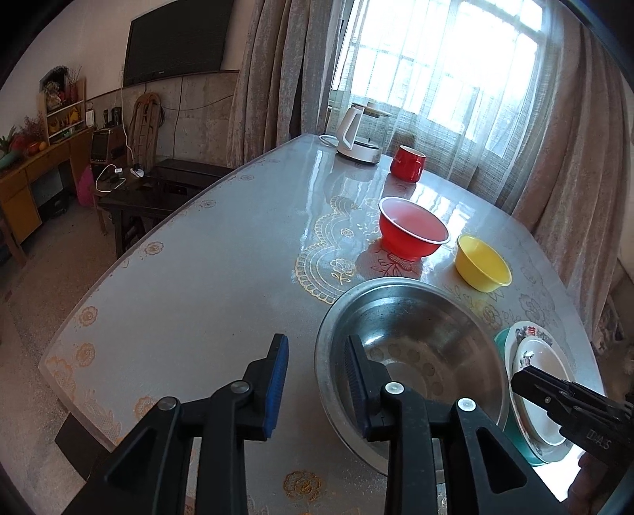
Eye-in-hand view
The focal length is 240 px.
**Question:** From pixel <373, 187>, how far is pixel <368, 205>, in meters?
**Answer:** 0.099 m.

**Question:** Pixel <302, 206> is less than 0.81 m from camera, true? (Y/N)
**Answer:** Y.

**Question:** I'd like to know which is nearer the camera: pixel <503, 284> or pixel <368, 205>.
**Answer:** Pixel <503, 284>.

